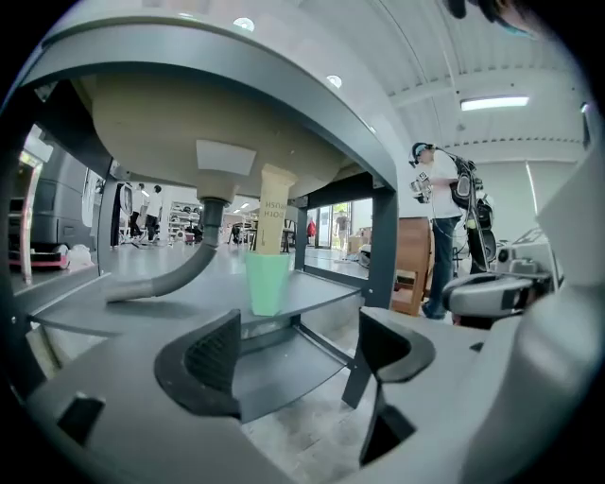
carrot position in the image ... can't see any carrot
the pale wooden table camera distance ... no pale wooden table in this image
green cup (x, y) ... [267, 282]
